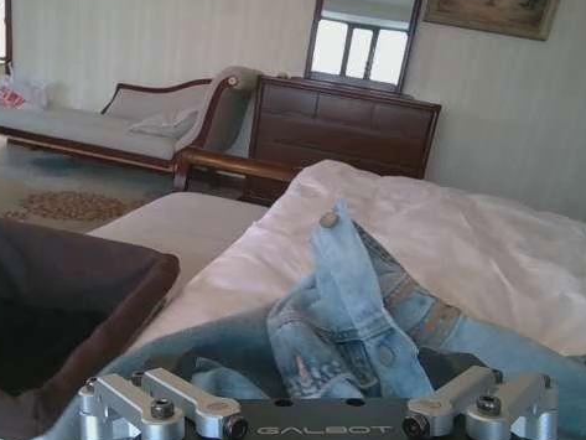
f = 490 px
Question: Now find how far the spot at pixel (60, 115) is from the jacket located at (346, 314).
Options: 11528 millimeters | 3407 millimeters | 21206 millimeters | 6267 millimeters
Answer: 3407 millimeters

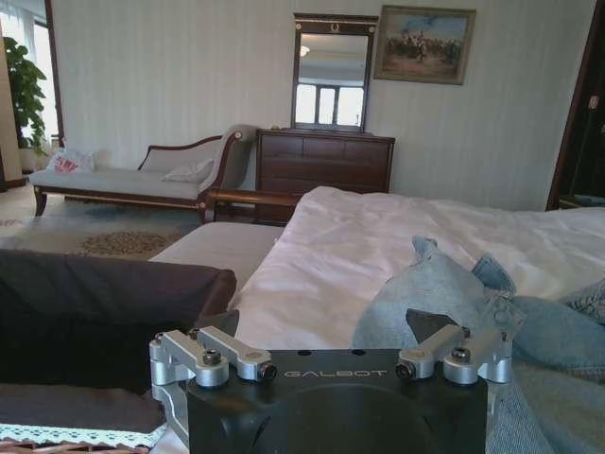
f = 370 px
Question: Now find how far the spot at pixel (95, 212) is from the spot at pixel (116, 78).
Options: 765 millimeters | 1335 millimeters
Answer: 1335 millimeters

